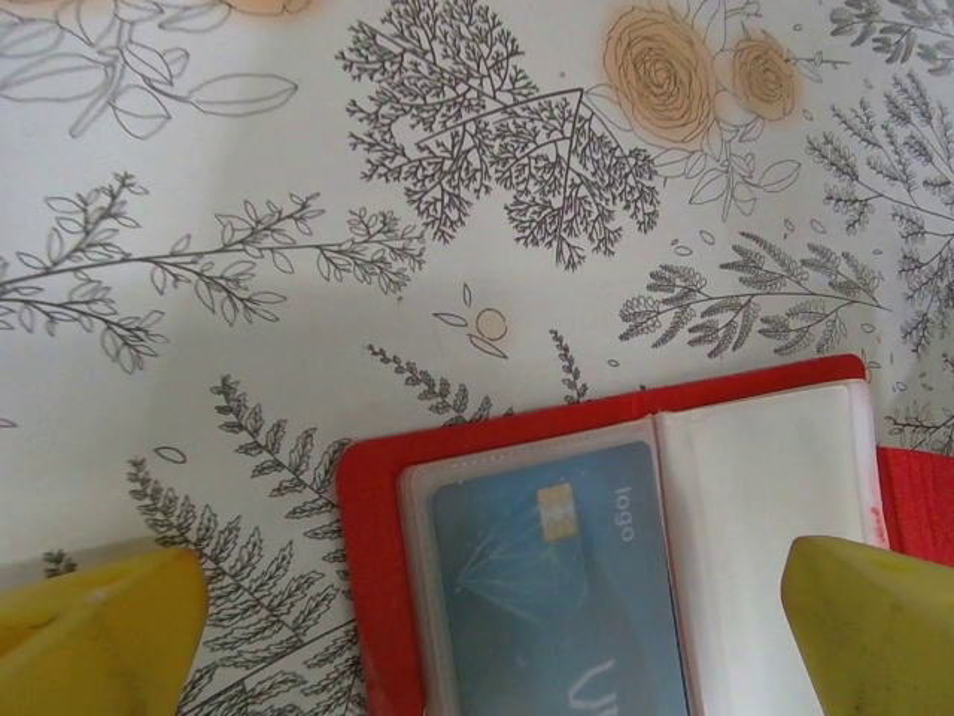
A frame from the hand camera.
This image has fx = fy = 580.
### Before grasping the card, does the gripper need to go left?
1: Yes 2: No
2: No

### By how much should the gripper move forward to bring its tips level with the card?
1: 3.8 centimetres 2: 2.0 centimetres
2: 2.0 centimetres

